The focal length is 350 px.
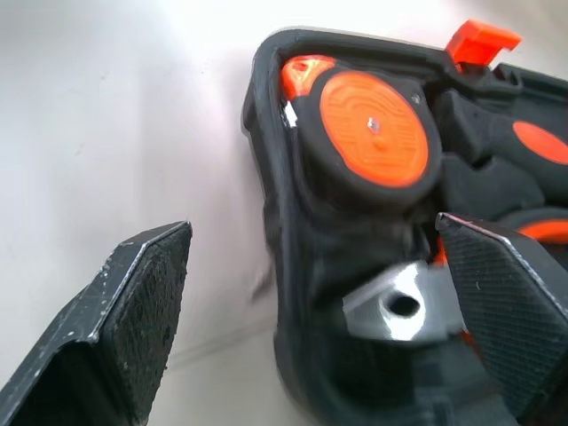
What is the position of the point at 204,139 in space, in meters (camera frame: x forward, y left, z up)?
(0.141, 0.032, 0.030)

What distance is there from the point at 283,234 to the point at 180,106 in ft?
0.254

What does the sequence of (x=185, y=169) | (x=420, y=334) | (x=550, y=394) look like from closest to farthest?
(x=550, y=394), (x=420, y=334), (x=185, y=169)

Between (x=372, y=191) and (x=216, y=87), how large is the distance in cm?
8.6

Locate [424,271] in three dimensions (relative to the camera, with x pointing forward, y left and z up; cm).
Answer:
(11.0, -4.4, -1.8)

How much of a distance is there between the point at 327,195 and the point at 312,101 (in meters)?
0.033

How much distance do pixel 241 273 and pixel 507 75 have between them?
0.563 feet

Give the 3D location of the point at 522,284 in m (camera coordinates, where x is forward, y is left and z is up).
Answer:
(0.064, -0.044, -0.013)

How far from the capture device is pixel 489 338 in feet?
0.243

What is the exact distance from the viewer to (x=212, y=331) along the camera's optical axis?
106 millimetres

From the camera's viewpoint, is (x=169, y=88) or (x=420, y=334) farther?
(x=169, y=88)

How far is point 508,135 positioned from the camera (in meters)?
0.152

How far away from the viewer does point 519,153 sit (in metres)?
0.150

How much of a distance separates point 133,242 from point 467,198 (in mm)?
119

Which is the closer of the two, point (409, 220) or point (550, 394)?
point (550, 394)

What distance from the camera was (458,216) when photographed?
93 mm

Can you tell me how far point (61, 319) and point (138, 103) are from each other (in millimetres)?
103

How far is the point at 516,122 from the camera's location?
0.160 meters

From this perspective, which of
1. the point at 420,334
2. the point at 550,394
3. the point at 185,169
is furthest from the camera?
the point at 185,169

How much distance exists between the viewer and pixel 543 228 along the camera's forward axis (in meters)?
0.133

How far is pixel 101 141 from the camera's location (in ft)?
0.421

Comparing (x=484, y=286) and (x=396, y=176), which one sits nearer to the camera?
(x=484, y=286)

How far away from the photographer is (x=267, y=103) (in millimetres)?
116
